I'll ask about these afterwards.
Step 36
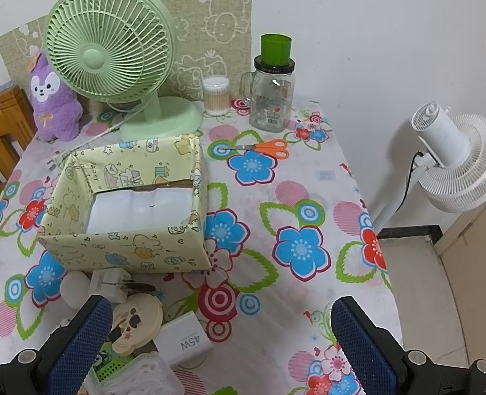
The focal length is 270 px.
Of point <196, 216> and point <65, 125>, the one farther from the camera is point <65, 125>.
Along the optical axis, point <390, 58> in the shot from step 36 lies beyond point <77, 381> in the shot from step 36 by 47.9 centimetres.
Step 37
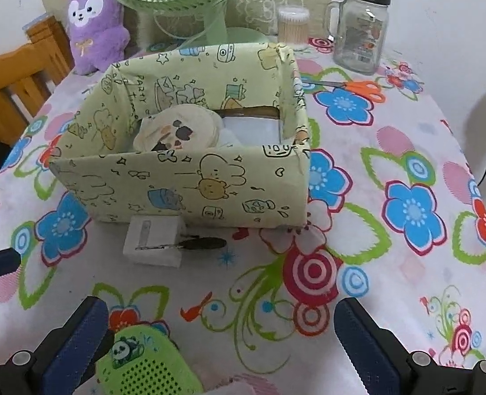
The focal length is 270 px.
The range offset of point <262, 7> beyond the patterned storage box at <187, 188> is 24.8 centimetres.
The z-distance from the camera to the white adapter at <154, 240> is 21.1 centimetres.
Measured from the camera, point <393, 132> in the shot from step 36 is 72.1 centimetres away.
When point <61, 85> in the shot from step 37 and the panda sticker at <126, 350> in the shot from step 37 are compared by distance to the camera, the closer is the panda sticker at <126, 350> in the shot from step 37.
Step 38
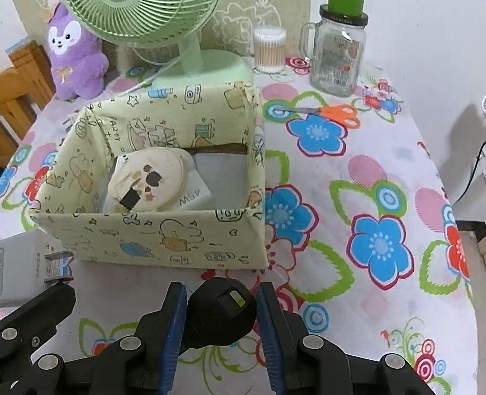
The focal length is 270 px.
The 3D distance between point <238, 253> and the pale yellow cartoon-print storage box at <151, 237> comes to 6.8 centimetres.
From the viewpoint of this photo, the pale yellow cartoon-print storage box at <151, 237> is 18.8 centimetres away.
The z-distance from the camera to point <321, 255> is 25.6 centimetres.
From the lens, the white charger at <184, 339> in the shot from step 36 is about 25.7 centimetres away.
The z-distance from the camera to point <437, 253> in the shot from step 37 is 21.5 centimetres.
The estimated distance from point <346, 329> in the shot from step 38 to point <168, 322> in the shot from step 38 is 19.2 centimetres.
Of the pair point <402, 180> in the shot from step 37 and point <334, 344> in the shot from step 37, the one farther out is point <402, 180> in the shot from step 37.
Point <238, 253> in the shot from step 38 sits 20.8 centimetres from the camera.
